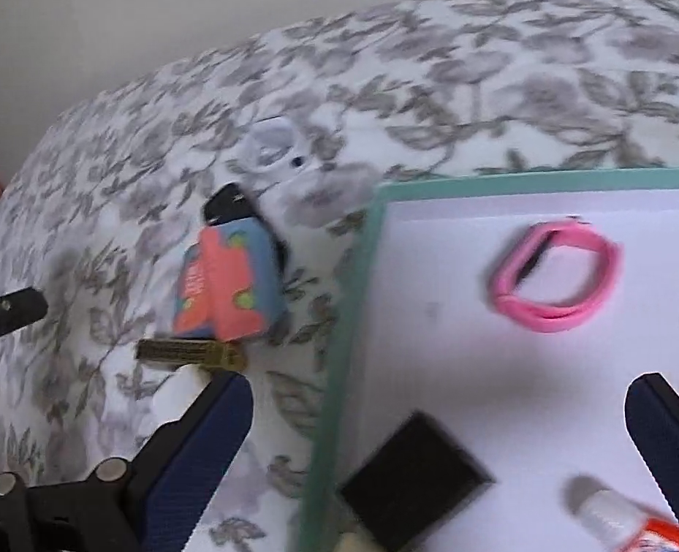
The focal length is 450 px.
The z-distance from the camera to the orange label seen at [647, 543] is 11.5 cm.
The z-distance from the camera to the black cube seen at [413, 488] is 15.9 cm.
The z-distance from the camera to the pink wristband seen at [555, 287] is 20.4 cm.
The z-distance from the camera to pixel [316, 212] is 30.3 cm.
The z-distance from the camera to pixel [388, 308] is 23.9 cm.
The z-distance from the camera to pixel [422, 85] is 33.4 cm.
